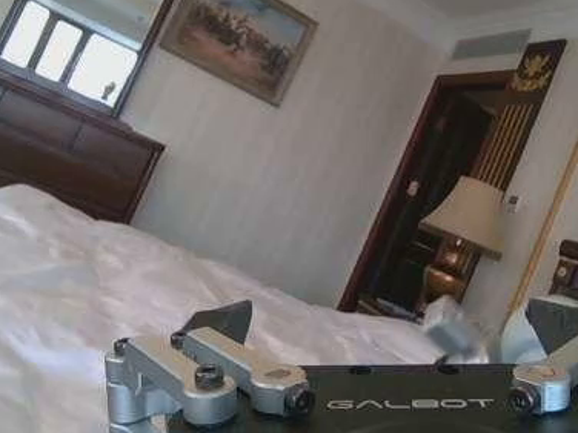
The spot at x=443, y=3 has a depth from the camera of 3.89 m.
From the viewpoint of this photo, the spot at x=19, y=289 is 0.82 m away.
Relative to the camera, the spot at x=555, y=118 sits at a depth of 2.95 m.
